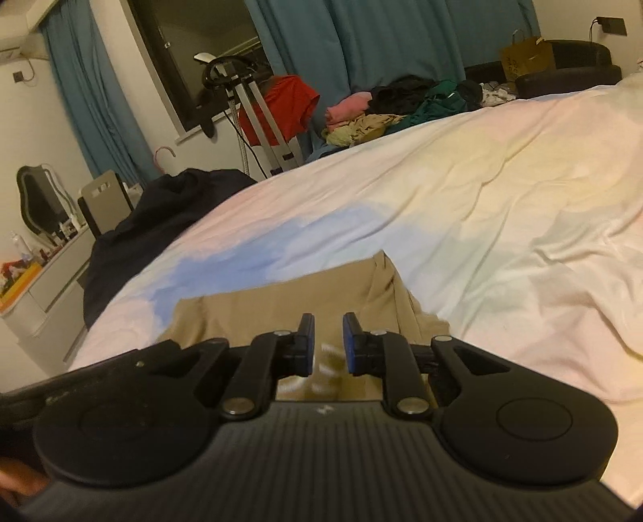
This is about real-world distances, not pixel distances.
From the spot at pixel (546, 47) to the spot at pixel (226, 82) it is one hundred forty-eight centimetres.
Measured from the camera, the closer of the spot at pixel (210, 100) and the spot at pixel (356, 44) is the spot at pixel (356, 44).
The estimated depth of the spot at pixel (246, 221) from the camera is forty-nine centimetres.
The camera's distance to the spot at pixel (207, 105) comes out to one hundred fifty-four centimetres.
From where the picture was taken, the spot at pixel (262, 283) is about thirty-three centimetres away.
